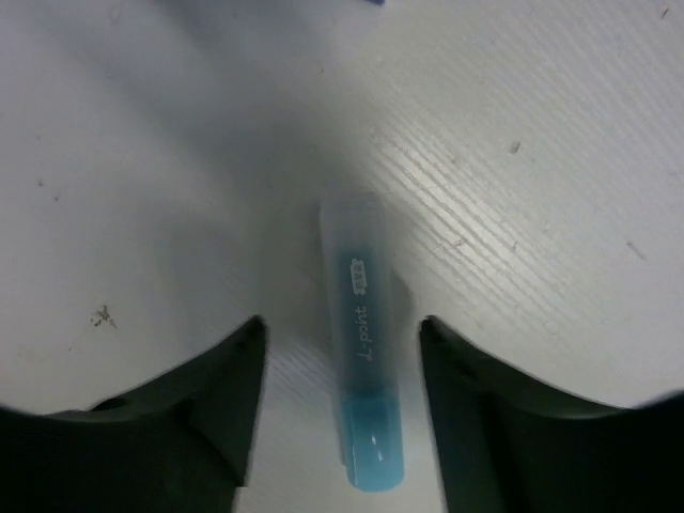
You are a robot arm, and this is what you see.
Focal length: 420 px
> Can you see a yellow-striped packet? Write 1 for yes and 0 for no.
0
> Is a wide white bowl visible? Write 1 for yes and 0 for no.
0
